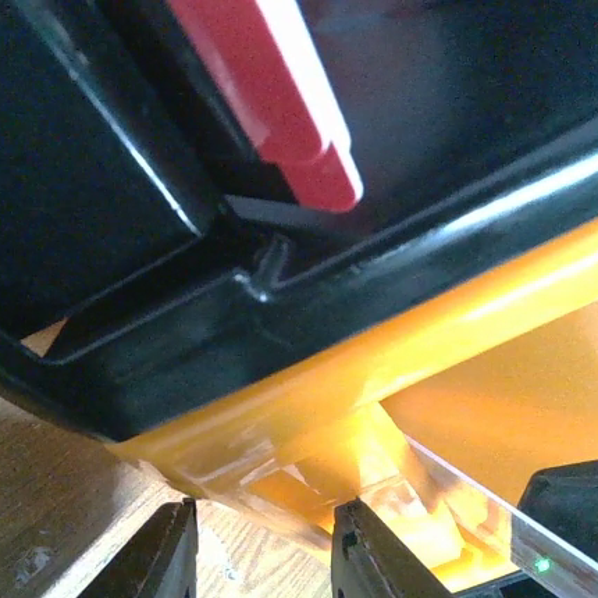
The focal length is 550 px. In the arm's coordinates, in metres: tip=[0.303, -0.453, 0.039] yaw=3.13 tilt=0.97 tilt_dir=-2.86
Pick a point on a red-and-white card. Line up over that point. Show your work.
Red-and-white card: pixel (274, 98)
Spot straight below the gripper: (262, 535)
Offset right in the image ≈ -0.041 m, ignoring height (the point only appears right of the landing spot because of the viewpoint)
Offset up in the image ≈ 0.061 m
Image right, in the arm's axes = (cos(yaw), sin(yaw)) = (cos(3.13), sin(3.13)) = (-1.000, 0.012)
Image up, in the arm's axes = (-sin(yaw), cos(yaw)) = (-0.012, -1.000)
Move = offset right × image right + offset up × image up = -0.041 × (-1.000, 0.012) + 0.061 × (-0.012, -1.000) = (0.040, -0.061) m
Target = tip + move = (0.303, -0.453) + (0.040, -0.061) = (0.343, -0.514) m
Distance to move = √(0.040² + (-0.061)²) = 0.073 m
Lined up to begin with (within 0.02 m)? 0.073 ≥ 0.02, so no
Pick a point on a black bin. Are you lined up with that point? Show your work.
Black bin: pixel (24, 167)
Spot straight below the gripper: (262, 535)
Offset right in the image ≈ -0.050 m
Offset up in the image ≈ 0.057 m
Image right, in the arm's axes = (cos(yaw), sin(yaw)) = (cos(3.13), sin(3.13)) = (-1.000, 0.012)
Image up, in the arm's axes = (-sin(yaw), cos(yaw)) = (-0.012, -1.000)
Move = offset right × image right + offset up × image up = -0.050 × (-1.000, 0.012) + 0.057 × (-0.012, -1.000) = (0.049, -0.058) m
Target = tip + move = (0.303, -0.453) + (0.049, -0.058) = (0.352, -0.511) m
Distance to move = √(0.049² + (-0.058)²) = 0.076 m
Lined up (within 0.02 m)? 0.076 ≥ 0.02, so no
